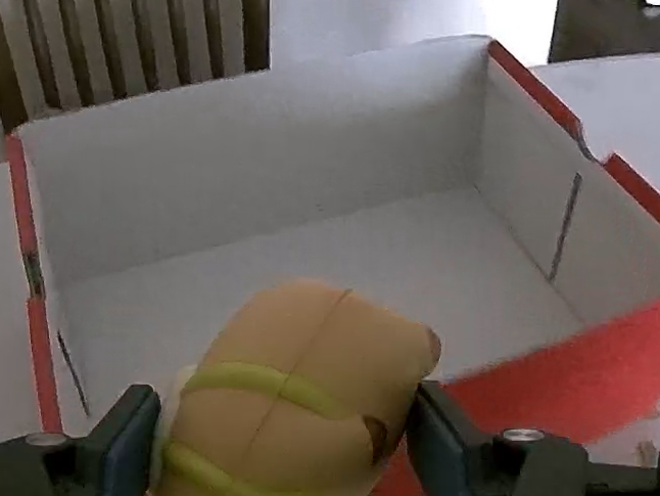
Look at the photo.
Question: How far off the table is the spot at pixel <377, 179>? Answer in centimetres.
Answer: 2.4

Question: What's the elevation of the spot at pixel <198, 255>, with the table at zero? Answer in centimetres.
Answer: 0.0

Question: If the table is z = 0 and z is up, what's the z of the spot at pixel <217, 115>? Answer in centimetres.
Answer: 9.2

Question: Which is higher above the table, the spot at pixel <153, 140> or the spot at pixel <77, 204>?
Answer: spot at pixel <153, 140>

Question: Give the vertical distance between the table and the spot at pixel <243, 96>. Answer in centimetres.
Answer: 10.0

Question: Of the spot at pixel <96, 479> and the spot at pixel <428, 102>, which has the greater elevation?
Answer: spot at pixel <96, 479>

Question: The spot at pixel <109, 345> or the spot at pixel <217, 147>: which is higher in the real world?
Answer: spot at pixel <217, 147>

